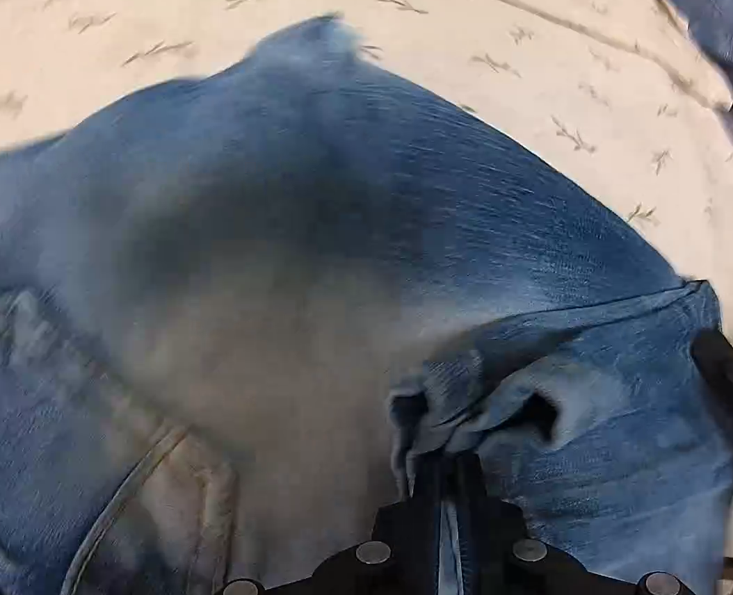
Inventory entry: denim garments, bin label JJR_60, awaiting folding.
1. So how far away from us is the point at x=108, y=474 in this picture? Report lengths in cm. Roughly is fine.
9 centimetres
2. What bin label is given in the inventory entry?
The bin label is JJR_60.
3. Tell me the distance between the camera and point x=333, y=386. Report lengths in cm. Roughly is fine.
12 centimetres
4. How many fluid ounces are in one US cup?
8 fluid ounces
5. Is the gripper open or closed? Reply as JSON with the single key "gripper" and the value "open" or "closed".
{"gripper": "closed"}
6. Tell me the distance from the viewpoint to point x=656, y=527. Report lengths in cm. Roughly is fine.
11 centimetres
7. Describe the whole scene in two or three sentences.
Blue denim clothing lies crumpled on a pale cream fabric printed with small sprig-like marks. A black gripper reaches in from the bottom edge, with its jaws at a bunched fold of the denim. Part of the middle of the image is blurred.
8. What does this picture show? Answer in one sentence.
It shows a black gripper at a fold of blue denim that is spread over a pale patterned cloth.
